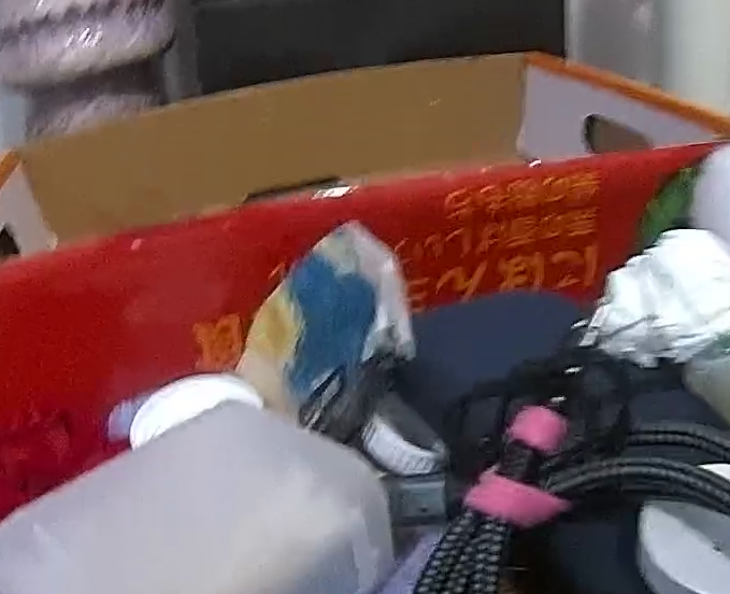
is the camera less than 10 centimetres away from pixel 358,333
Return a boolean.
false
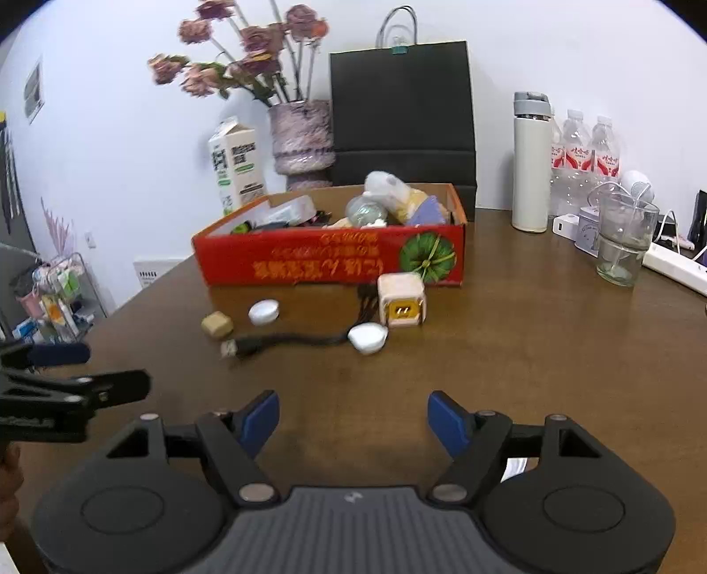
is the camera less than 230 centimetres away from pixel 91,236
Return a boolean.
true
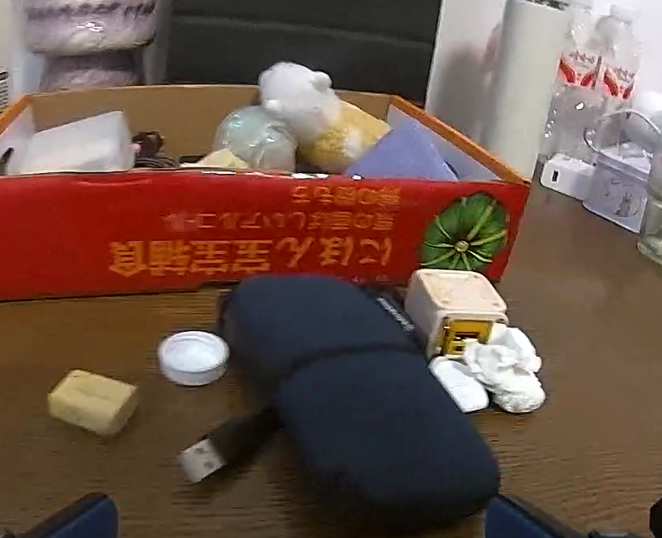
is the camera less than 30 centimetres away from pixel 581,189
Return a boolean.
false
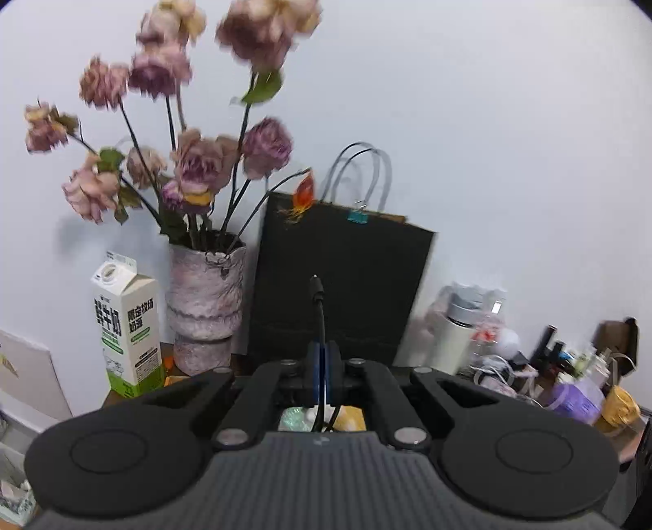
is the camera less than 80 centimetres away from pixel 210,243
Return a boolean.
true
